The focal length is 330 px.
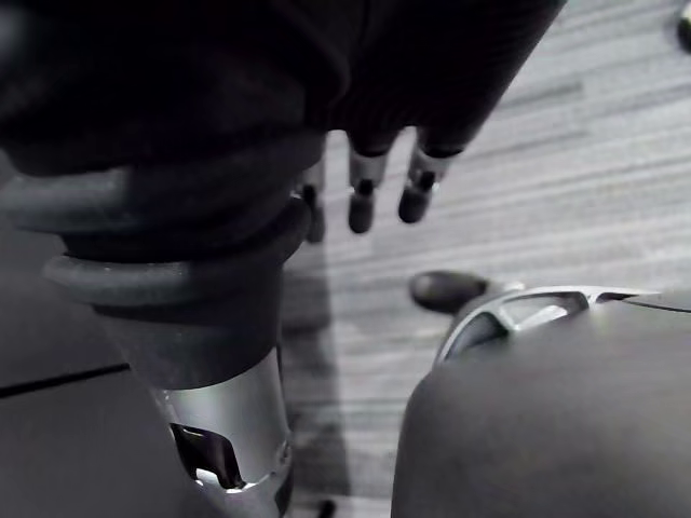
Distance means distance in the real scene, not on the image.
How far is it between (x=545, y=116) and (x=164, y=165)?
608 millimetres

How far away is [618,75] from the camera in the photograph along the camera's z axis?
0.469 meters

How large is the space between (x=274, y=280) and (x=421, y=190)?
0.351 ft

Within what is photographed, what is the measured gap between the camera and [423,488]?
78 mm

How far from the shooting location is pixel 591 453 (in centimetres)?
6.3

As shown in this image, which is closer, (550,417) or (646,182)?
(550,417)

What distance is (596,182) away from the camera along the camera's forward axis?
0.479 meters

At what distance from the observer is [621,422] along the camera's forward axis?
67 mm

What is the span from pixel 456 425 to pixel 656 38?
26.69 inches

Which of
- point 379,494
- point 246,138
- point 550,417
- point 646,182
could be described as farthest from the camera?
point 379,494

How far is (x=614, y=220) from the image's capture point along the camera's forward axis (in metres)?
0.471

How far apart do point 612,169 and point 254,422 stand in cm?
60.5

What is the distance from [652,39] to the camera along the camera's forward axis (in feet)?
1.485

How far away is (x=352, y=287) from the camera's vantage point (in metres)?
0.572

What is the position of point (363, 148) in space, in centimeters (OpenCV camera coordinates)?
(0.9, -4.4, 11.6)

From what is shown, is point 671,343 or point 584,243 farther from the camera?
point 584,243

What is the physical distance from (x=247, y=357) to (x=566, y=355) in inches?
3.60

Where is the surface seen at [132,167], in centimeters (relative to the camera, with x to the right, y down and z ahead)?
(-2.9, -1.5, 4.6)

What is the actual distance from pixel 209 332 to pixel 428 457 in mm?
64

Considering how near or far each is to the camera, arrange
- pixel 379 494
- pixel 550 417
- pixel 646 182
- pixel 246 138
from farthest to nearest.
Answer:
pixel 379 494
pixel 646 182
pixel 550 417
pixel 246 138

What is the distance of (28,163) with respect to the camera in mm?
46

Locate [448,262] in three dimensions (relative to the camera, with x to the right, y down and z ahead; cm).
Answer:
(18.1, -1.4, 52.9)

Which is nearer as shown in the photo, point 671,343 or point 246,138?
point 246,138
